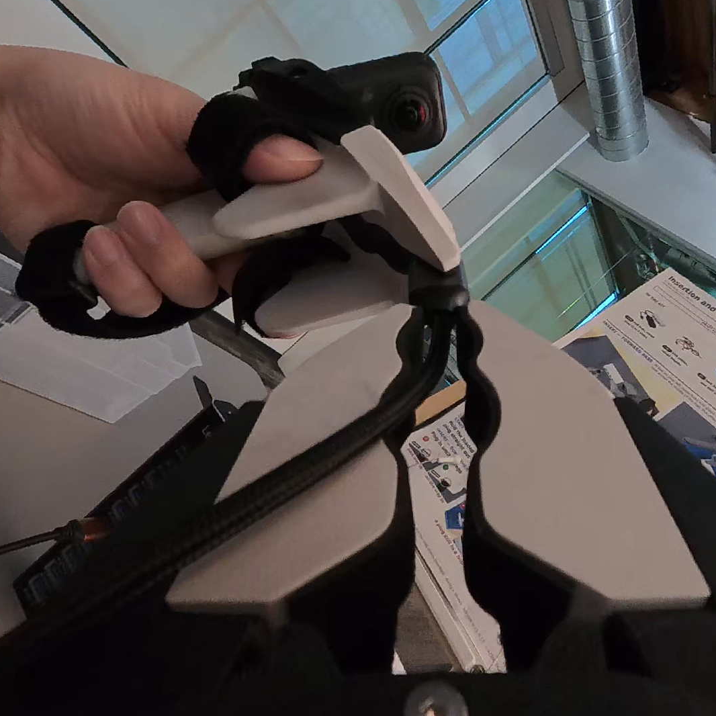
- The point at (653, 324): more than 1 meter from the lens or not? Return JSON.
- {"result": false}
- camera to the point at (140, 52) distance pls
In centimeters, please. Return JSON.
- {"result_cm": 262.5}
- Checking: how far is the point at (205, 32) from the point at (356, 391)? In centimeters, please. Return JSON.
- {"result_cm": 307.9}
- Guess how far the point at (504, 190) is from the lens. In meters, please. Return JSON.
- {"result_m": 3.575}
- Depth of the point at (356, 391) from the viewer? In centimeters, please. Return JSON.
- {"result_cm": 9.9}
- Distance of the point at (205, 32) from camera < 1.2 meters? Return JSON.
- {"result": false}
